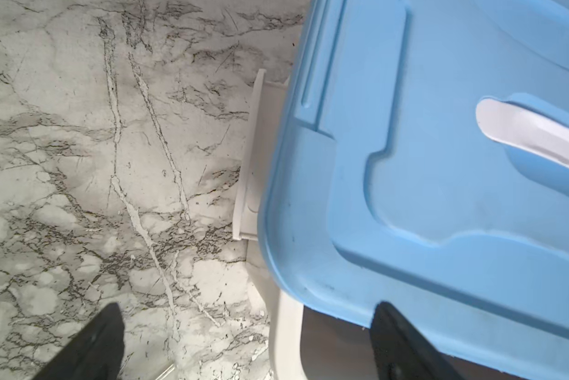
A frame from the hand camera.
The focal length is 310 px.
Compared with the fingertips, the blue lid at (484, 77) sits off to the side by 5.8 inches right.
According to the wrist camera, the blue lid at (484, 77) sits relative to the claw's center line at 1.5 inches up.
Along where the gripper points, the separation between its tips and the blue lid at (484, 77) is 4.9 inches.
